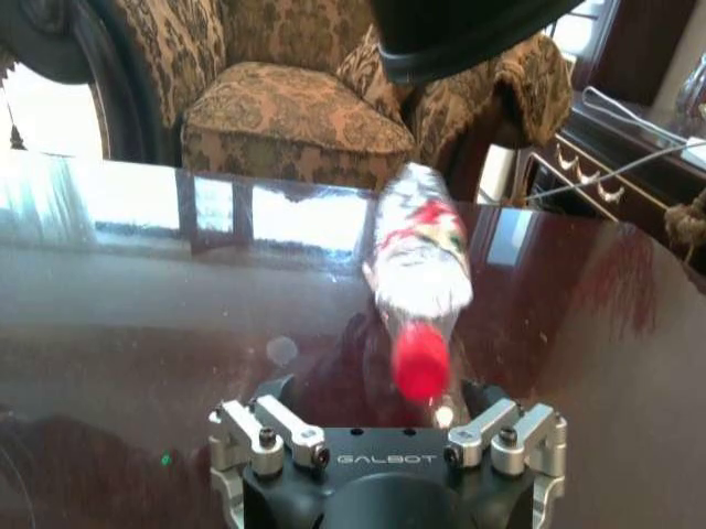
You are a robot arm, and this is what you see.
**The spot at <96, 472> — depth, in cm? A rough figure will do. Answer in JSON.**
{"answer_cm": 16}

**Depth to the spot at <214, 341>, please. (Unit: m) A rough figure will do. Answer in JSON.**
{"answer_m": 0.23}

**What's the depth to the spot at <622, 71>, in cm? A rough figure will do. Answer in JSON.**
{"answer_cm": 177}

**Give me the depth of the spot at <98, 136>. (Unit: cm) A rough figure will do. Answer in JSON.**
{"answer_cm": 77}

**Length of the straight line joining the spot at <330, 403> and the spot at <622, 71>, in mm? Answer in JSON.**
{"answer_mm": 2208}

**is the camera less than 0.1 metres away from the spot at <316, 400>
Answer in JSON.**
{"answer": false}

